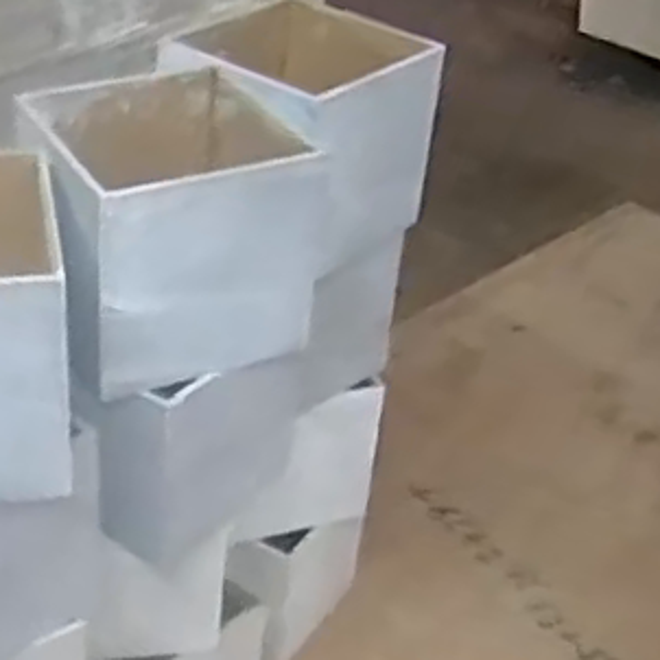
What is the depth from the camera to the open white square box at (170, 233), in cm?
59.1
